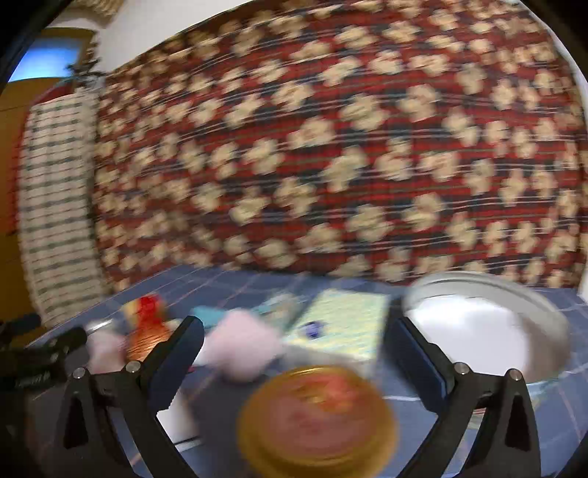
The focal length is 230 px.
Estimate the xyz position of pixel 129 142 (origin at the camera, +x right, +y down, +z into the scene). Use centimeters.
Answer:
(-53.3, -35.2, 50.9)

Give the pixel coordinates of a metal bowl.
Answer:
(543, 316)

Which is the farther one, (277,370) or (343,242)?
(343,242)

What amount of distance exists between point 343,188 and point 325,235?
0.320ft

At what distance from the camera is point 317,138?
0.373m

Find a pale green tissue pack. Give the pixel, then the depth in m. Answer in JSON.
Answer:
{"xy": [345, 324], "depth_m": 0.233}

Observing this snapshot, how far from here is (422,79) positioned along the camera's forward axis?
273 millimetres

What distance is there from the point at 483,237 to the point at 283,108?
48.2 cm

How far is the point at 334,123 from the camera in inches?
13.98

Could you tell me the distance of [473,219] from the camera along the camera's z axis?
34.7 cm

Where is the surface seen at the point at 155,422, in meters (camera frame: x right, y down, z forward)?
(-0.043, 0.051, 0.043)

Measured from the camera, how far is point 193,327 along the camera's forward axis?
98mm

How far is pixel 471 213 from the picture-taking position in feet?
1.129

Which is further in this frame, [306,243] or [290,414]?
[306,243]

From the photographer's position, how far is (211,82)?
40.7 cm

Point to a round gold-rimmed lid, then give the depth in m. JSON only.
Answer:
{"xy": [317, 419], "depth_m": 0.124}

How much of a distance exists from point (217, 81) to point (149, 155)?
0.282 m

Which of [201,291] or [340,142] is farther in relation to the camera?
[201,291]

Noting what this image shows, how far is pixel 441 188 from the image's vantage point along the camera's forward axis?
345 mm

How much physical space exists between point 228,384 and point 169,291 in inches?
11.97
